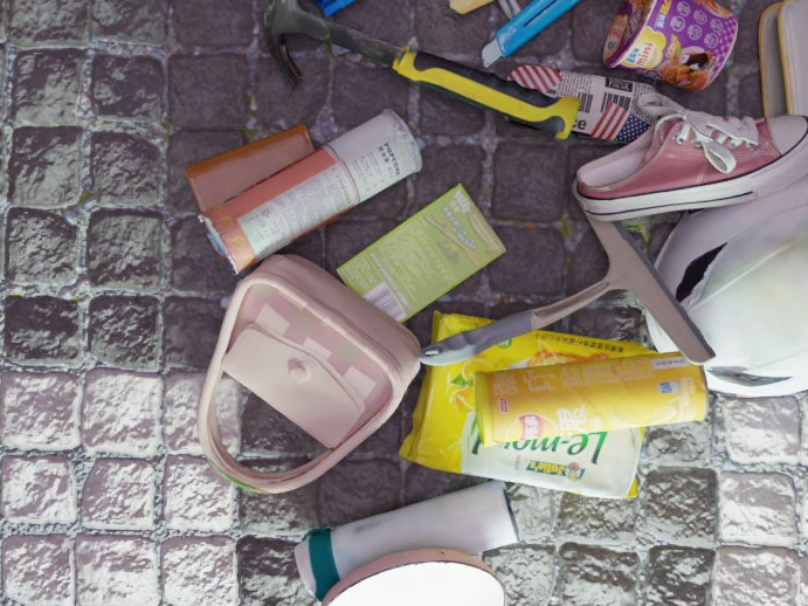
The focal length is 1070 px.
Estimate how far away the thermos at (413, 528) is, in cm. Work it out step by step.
Edges: (298, 571), (511, 511)
Real size across the view: about 22.3 cm
Size in pixels = sqrt((511 - 298)^2 + (571 - 511)^2) = 221 px
Distance = focal length * real size / size in pixels = 1070 * 22.3 / 221 = 108.0 cm
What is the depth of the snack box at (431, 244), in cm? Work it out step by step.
Edges: (363, 297), (483, 214)
Real size across the view: about 15.0 cm
Size in pixels = sqrt((483 - 363)^2 + (297 - 214)^2) = 146 px
Distance = focal length * real size / size in pixels = 1070 * 15.0 / 146 = 109.9 cm
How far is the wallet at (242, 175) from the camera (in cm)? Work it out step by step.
Edges: (192, 191), (310, 136)
Real size across the view: about 13.3 cm
Size in pixels = sqrt((310 - 192)^2 + (191 - 136)^2) = 130 px
Distance = focal length * real size / size in pixels = 1070 * 13.3 / 130 = 109.5 cm
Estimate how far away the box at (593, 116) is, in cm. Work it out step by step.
Edges: (514, 68), (653, 91)
Real size across the view: about 14.4 cm
Size in pixels = sqrt((653 - 514)^2 + (91 - 68)^2) = 141 px
Distance = focal length * real size / size in pixels = 1070 * 14.4 / 141 = 109.3 cm
